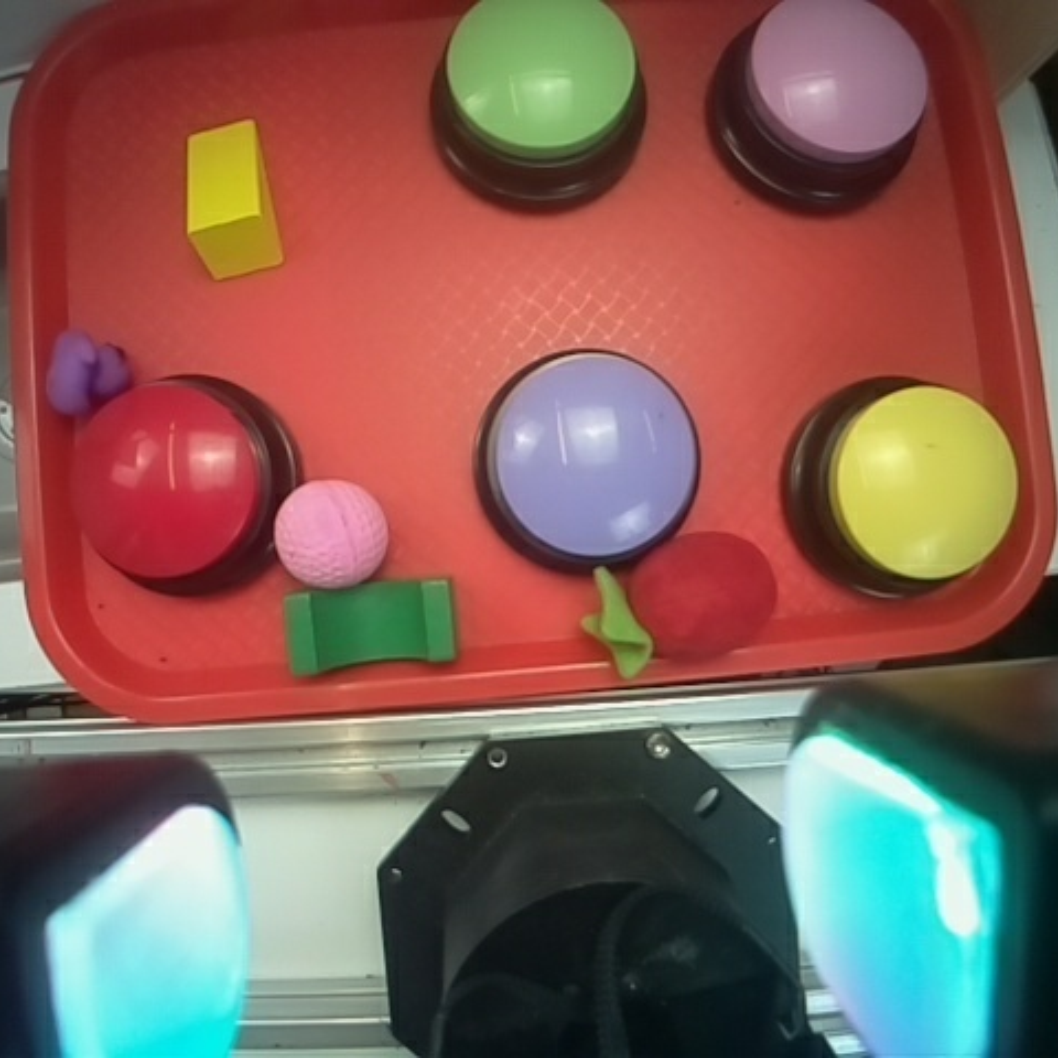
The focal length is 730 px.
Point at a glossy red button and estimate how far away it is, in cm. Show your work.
Pixel: (175, 477)
Edges: (153, 384), (193, 581)
Size in pixels = sqrt((193 - 153)^2 + (581 - 384)^2) = 201 px
True size: about 8.2 cm
Distance from the camera = focal length * true size / size in pixels = 730 * 8.2 / 201 = 29.8 cm
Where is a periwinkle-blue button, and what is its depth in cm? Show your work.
Pixel: (591, 459)
Edges: (479, 461), (699, 461)
Size in pixels = 699 - 479 = 220 px
True size: about 9.1 cm
Distance from the camera = focal length * true size / size in pixels = 730 * 9.1 / 220 = 30.2 cm
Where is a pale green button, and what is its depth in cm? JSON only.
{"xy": [541, 73], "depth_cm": 28.9}
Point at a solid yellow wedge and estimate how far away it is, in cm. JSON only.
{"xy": [232, 199], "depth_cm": 30.1}
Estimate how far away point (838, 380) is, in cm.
32.7
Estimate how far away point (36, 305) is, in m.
0.310
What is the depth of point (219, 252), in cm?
31.0
